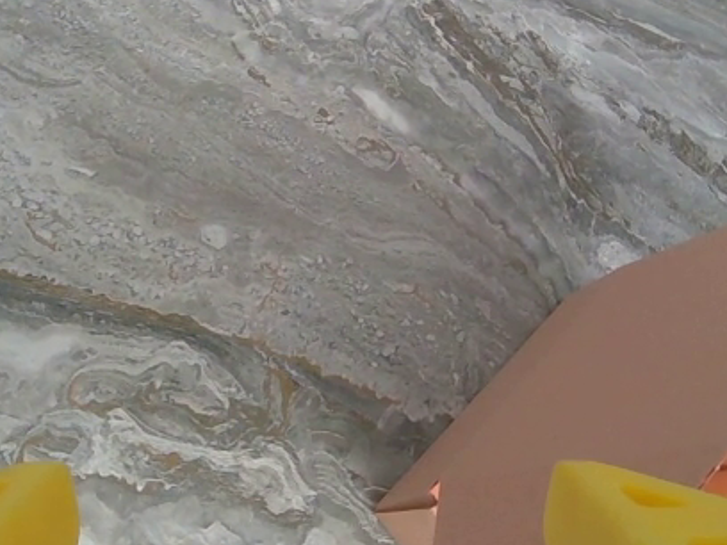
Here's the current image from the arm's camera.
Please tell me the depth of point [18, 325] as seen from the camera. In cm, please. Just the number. 21.7
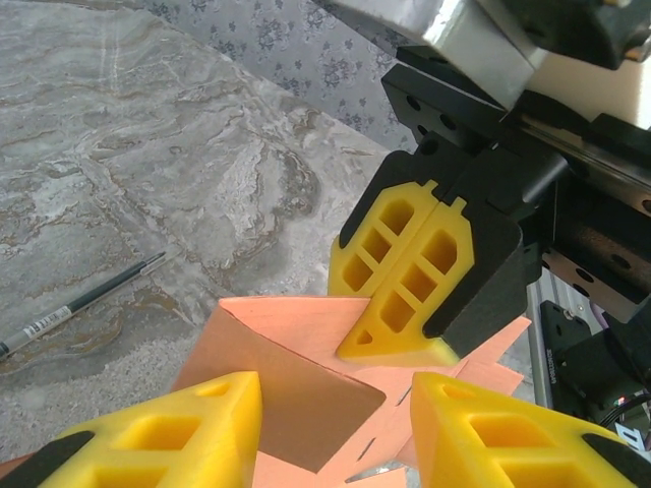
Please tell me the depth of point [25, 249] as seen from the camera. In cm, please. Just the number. 28.0
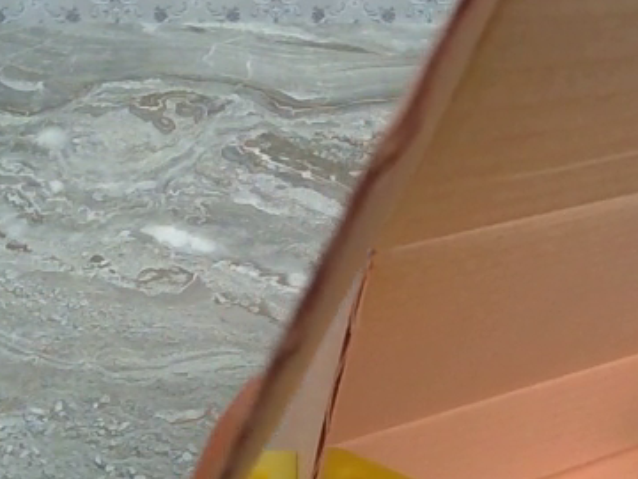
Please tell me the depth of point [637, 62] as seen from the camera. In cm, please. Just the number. 5.8
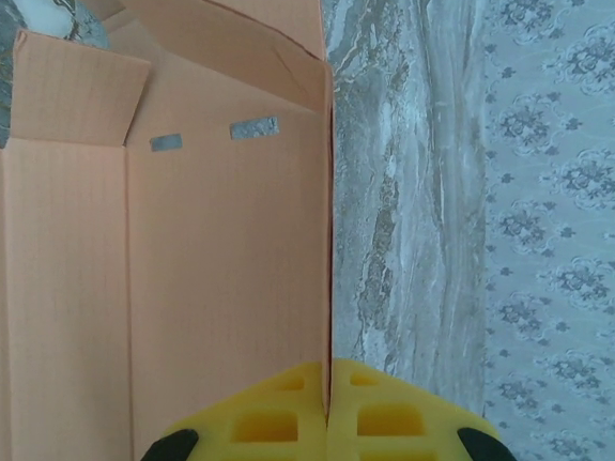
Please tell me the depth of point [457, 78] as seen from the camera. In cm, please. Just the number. 38.7
